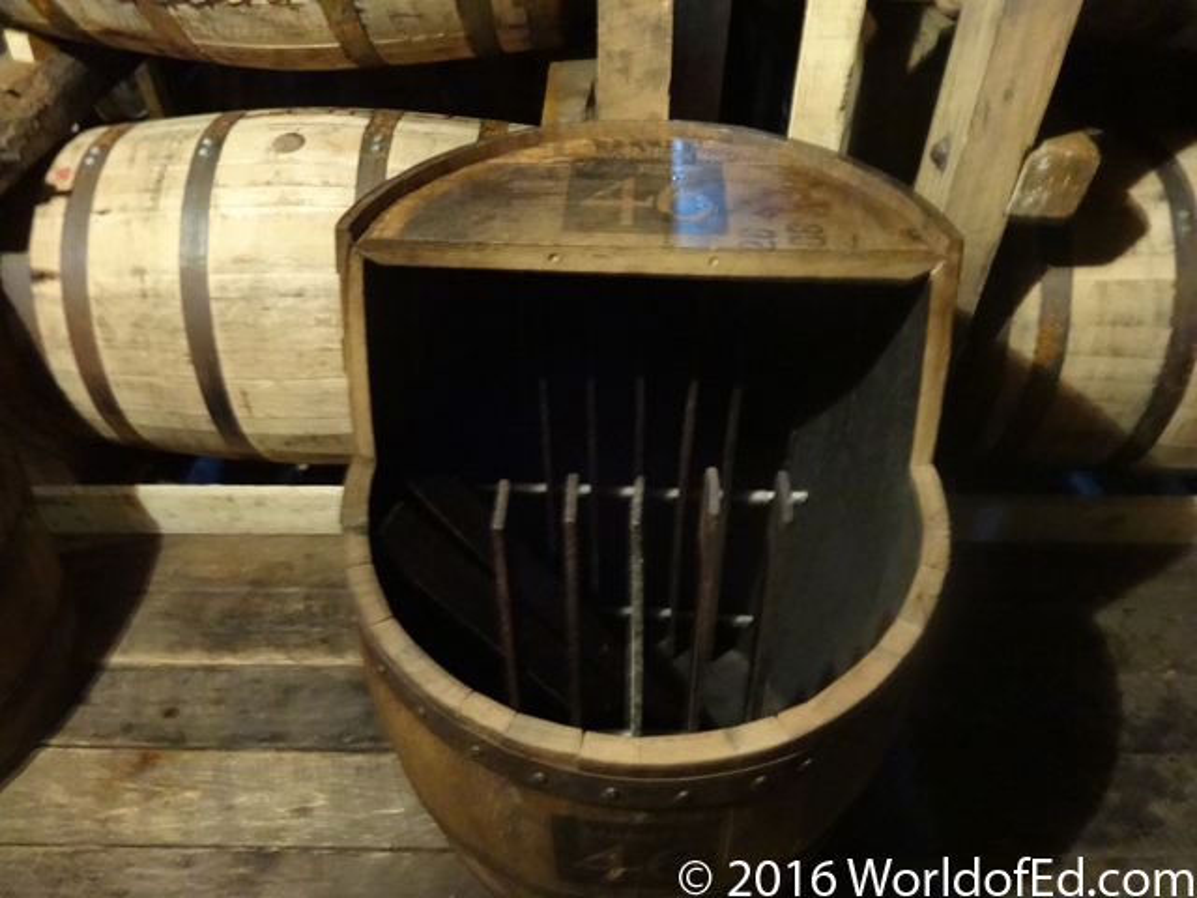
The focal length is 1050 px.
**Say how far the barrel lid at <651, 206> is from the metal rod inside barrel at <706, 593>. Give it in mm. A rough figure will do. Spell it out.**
Four hundred twenty-five millimetres

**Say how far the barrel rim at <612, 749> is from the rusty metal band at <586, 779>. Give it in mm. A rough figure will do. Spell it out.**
Thirty-seven millimetres

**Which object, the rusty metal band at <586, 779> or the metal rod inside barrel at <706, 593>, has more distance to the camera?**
The metal rod inside barrel

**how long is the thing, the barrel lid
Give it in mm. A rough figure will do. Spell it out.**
Six hundred forty-four millimetres

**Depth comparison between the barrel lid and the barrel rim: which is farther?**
The barrel lid

